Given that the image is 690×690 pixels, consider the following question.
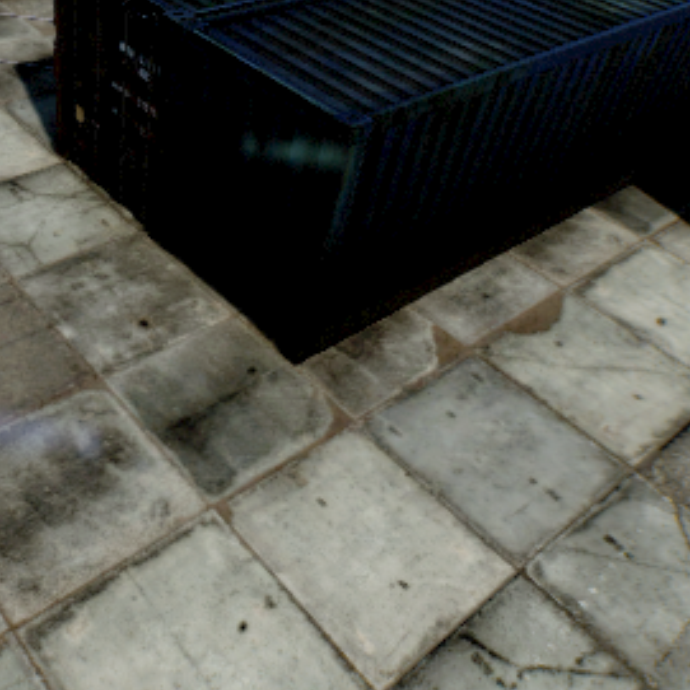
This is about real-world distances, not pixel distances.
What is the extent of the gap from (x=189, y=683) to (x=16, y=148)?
811 centimetres

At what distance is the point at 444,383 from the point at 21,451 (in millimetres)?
4654

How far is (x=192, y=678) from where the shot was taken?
6.51 metres

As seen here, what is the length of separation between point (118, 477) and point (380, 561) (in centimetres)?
251

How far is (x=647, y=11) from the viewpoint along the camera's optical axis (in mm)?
11151

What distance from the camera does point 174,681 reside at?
21.2 ft

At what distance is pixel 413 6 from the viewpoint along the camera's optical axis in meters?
9.96

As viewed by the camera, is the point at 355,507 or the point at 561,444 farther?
the point at 561,444

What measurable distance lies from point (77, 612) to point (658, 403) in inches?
266

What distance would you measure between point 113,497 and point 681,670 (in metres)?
4.98

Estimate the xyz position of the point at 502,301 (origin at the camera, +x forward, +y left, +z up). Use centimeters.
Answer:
(1086, -185, 60)

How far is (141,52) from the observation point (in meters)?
8.99

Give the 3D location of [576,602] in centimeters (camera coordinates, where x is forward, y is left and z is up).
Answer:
(792, -189, -219)

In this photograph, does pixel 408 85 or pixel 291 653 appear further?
pixel 408 85

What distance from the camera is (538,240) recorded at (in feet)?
39.6

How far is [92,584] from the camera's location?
6815 mm

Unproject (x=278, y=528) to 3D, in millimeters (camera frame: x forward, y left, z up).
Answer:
(7675, 684, -1650)

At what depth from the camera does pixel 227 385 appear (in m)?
8.78

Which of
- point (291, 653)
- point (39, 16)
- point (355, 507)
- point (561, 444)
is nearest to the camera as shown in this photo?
point (291, 653)

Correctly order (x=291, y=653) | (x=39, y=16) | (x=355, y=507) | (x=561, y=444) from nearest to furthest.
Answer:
(x=291, y=653), (x=355, y=507), (x=561, y=444), (x=39, y=16)

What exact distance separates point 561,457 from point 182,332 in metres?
4.20

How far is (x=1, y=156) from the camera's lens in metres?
11.0

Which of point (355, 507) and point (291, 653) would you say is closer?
point (291, 653)
